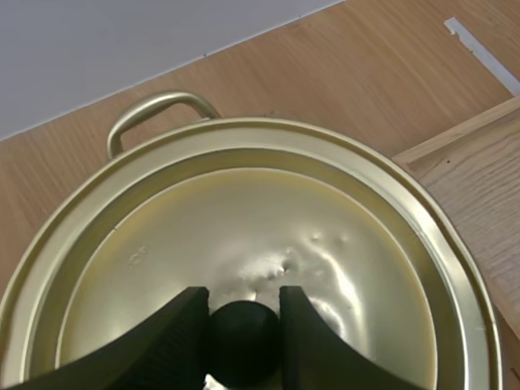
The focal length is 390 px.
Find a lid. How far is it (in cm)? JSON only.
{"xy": [242, 208], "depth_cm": 16.8}
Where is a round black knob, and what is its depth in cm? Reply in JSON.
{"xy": [242, 346], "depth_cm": 11.3}
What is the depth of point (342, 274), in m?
0.154
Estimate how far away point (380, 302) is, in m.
0.150
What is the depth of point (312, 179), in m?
0.172
